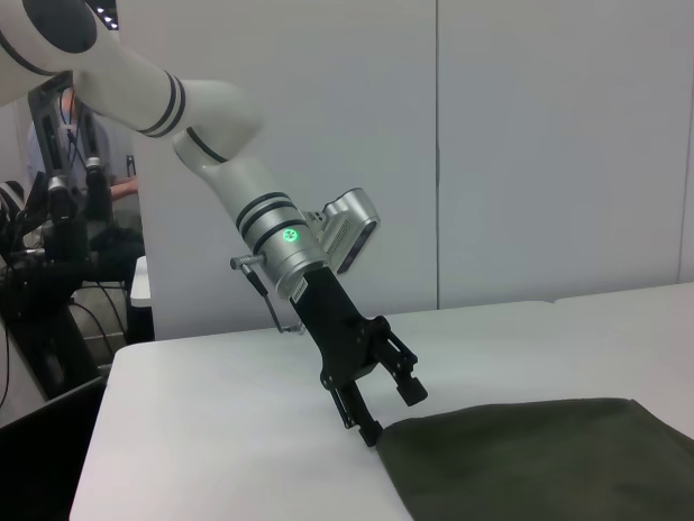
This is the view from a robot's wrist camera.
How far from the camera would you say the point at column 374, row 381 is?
28.4 inches.
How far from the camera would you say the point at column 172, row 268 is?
35.3 inches.
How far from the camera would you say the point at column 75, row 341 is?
72.5 inches.
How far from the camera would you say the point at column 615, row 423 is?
23.2 inches.
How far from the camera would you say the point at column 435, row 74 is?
34.7 inches.
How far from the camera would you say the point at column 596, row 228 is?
39.5 inches.
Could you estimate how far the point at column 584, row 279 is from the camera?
40.3 inches.
